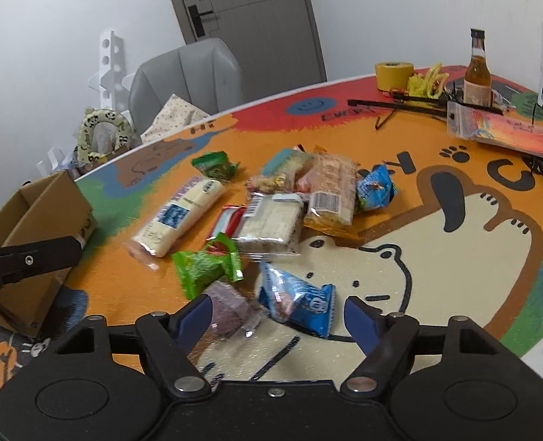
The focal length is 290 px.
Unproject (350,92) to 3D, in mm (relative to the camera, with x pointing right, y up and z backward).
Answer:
(157, 256, -536)

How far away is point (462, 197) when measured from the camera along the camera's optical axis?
0.253m

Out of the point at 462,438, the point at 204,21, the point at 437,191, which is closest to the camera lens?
the point at 462,438

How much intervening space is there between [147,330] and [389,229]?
222mm

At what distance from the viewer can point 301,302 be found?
7.39 inches

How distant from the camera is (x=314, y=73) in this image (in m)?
1.932

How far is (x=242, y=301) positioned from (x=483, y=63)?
496 mm

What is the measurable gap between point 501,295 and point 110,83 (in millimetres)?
2059

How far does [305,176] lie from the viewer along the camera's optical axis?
29.7 cm

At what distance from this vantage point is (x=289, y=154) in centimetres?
33.9

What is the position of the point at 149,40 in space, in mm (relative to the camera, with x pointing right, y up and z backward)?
(-797, 1183, -1541)

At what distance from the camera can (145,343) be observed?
0.235 feet

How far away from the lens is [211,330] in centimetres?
21.3

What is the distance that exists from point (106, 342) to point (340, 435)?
0.067 meters

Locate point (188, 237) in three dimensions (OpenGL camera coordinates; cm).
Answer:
(-8.9, -1.8, -30.8)

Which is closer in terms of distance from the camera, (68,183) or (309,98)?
(68,183)

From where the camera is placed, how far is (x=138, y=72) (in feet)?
3.303

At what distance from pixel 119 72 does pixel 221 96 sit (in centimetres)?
111.3

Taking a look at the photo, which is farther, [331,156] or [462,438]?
[331,156]

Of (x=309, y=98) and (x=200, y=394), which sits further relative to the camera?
(x=309, y=98)

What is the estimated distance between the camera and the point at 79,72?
1.507 metres

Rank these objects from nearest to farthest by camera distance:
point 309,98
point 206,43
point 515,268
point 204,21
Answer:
point 515,268 < point 309,98 < point 206,43 < point 204,21

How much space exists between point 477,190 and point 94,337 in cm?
33.3
